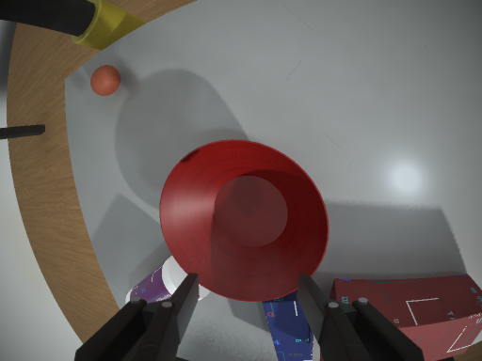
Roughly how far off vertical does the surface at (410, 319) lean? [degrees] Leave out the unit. 0
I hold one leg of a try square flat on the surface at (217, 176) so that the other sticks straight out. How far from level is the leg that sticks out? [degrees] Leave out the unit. 38
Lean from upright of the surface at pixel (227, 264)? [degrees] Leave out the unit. 37
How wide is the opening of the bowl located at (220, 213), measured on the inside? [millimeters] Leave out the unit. 151
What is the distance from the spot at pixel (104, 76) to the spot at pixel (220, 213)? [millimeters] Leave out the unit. 223
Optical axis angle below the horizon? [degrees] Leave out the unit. 70
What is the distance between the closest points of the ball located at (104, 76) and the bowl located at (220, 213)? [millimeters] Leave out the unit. 158
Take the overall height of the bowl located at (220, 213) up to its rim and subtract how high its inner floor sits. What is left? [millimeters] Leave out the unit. 49
